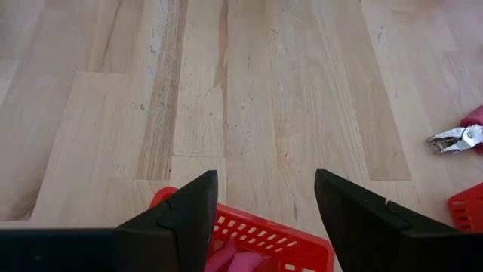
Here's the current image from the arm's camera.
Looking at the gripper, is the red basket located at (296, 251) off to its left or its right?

Going by the photo, right.

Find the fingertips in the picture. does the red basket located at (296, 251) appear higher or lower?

In the picture, the red basket located at (296, 251) appears lower than the fingertips.

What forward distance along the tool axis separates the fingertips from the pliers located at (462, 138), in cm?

14.4 centimeters along the approach axis.

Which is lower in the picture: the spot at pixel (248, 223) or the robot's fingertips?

The spot at pixel (248, 223) is lower in the picture.

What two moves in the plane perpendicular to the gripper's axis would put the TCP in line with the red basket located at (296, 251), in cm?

To line the gripper up with the red basket located at (296, 251) in its own frame, it should move 2.5 centimeters to the right and 7.2 centimeters down.

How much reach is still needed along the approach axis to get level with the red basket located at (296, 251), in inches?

Still 1.1 inches.

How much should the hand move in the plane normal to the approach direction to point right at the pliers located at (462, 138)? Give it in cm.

Aligning the claw with the pliers located at (462, 138) in the end effector's frame takes 22.1 centimeters to the right and 3.6 centimeters down.

